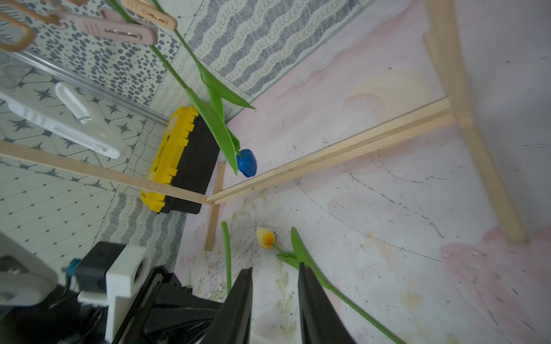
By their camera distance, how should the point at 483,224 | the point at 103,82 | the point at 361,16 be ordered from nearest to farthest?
the point at 483,224 → the point at 361,16 → the point at 103,82

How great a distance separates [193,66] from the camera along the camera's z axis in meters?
0.63

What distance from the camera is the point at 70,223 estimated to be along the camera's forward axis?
23.60 inches

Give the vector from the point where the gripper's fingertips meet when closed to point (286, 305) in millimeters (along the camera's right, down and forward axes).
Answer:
(23, 167, 232)

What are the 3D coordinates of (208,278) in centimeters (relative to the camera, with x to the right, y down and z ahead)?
(-17.6, 28.4, 53.0)

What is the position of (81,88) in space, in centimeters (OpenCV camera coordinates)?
(-70.0, -27.1, 70.1)

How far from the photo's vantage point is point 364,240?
0.890ft

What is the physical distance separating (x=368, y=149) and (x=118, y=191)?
0.82 m

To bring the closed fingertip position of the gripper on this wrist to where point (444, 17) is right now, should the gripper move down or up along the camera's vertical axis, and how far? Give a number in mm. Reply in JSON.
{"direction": "up", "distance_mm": 150}

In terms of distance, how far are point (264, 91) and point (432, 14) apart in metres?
0.58

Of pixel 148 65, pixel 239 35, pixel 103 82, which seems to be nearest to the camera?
pixel 239 35

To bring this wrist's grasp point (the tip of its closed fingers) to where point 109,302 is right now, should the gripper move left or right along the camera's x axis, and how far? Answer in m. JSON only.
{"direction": "left", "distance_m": 0.144}

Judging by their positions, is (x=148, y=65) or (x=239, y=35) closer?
(x=239, y=35)

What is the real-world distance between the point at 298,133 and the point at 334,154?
0.15 m

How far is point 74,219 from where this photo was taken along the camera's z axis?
608mm

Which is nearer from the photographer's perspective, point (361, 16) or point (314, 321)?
point (314, 321)

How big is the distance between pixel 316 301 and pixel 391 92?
1.121ft

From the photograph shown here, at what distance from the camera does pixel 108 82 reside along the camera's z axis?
71.1 cm

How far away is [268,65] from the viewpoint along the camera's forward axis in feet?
1.98

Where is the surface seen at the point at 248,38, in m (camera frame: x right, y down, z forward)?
(-0.066, -0.336, 0.536)

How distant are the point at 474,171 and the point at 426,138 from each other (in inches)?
2.50

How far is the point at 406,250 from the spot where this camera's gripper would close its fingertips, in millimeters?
217

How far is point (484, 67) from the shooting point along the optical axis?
23.5cm

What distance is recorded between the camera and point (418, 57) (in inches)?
11.82

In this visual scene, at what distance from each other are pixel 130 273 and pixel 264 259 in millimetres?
275

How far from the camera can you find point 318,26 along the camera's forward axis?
49.6 centimetres

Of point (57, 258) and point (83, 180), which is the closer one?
point (57, 258)
